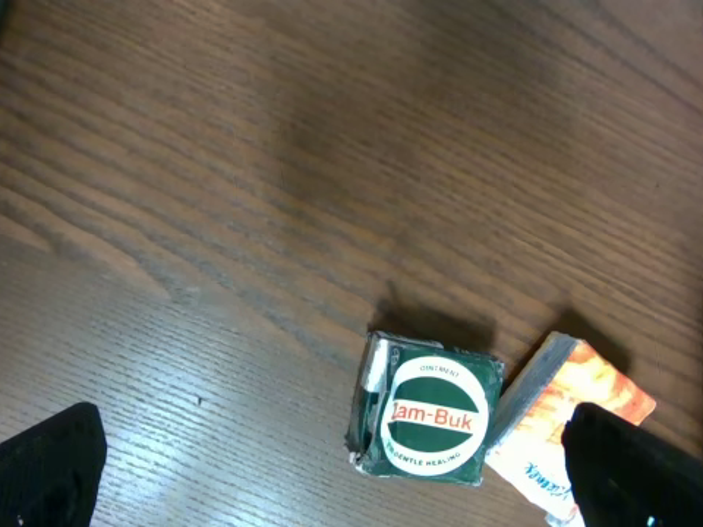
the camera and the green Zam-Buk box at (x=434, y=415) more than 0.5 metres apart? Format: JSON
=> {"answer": false}
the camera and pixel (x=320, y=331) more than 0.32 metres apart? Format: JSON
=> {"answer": false}
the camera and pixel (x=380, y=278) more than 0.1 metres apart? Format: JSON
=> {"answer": true}
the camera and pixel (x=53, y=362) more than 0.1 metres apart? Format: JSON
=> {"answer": true}
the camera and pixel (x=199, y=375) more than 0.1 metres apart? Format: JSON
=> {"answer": true}
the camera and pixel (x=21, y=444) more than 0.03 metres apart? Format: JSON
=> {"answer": true}
